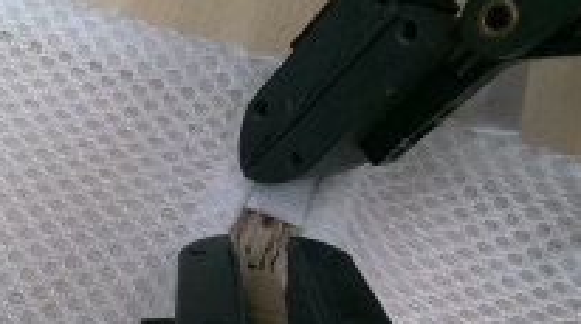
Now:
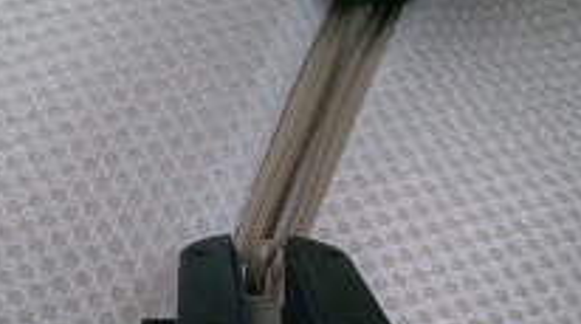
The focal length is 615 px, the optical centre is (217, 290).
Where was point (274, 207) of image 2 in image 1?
out of view
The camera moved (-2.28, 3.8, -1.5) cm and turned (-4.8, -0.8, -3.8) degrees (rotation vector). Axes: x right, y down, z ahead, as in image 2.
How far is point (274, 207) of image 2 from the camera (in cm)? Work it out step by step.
Match in image 1: out of view, so can't triangulate
Depth by eye ≈ 11.7 cm
